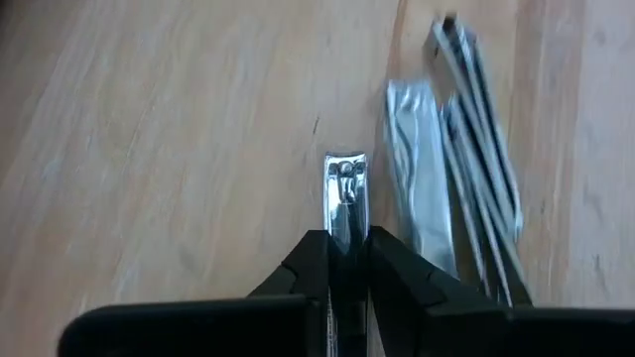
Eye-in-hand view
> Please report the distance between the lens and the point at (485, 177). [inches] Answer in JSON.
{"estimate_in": 4.1}
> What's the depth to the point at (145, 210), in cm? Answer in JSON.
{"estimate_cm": 10.9}
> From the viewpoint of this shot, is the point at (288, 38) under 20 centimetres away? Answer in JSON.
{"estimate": true}
